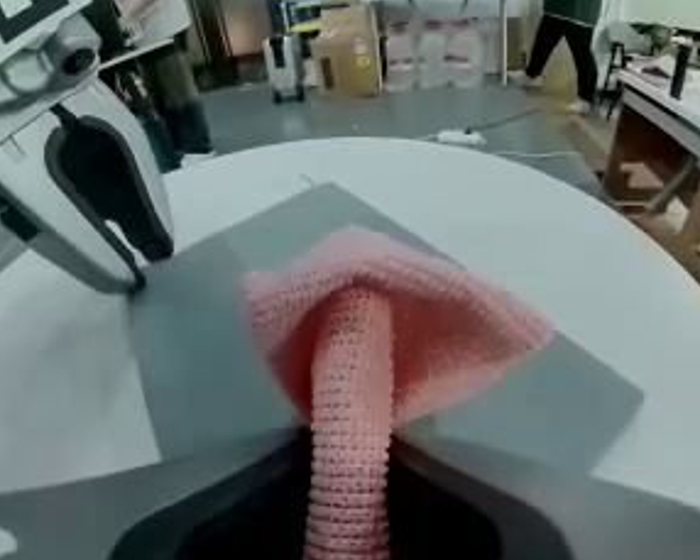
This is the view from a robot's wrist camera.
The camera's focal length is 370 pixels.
Can you see the cloth? Answer: yes
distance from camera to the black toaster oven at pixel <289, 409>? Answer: I don't see any black toaster oven in this image.
